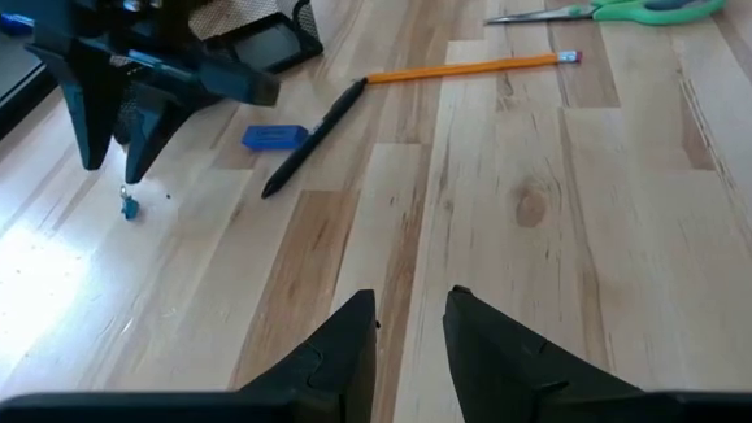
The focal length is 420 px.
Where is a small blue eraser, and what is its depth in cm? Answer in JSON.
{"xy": [266, 136], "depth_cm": 32.2}
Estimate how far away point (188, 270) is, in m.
0.26
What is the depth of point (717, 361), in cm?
18.7
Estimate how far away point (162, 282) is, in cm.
25.9
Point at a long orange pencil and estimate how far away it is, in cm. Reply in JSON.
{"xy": [564, 57], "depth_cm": 33.6}
